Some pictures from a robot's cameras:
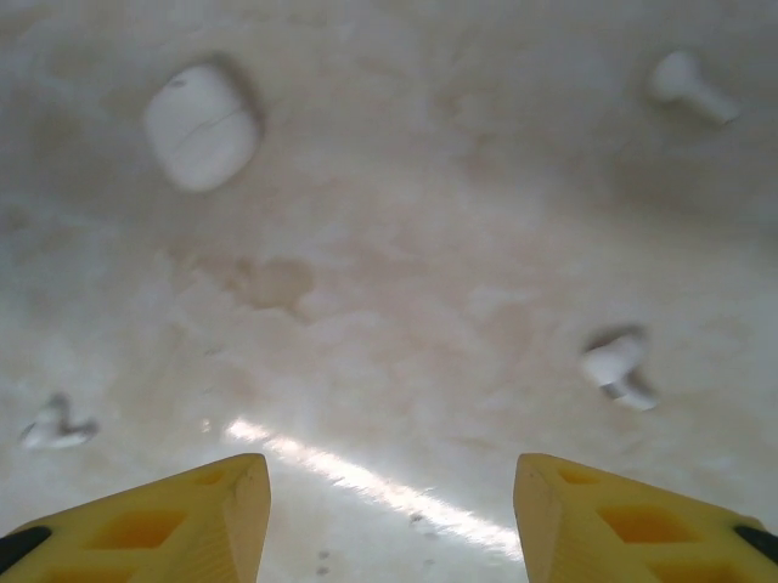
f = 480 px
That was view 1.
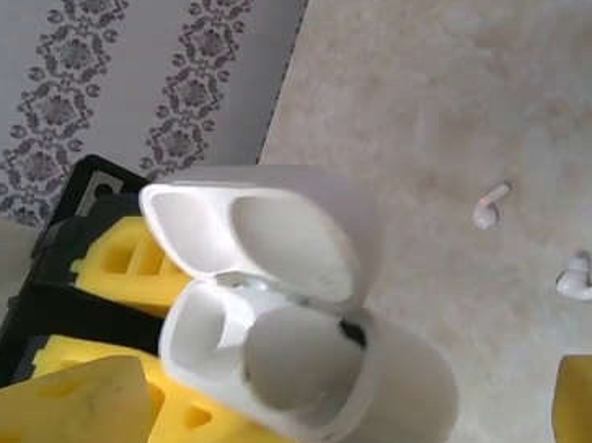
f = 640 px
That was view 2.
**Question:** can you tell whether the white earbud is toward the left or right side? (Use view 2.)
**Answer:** right

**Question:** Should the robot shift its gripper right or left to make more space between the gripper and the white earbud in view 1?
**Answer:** left

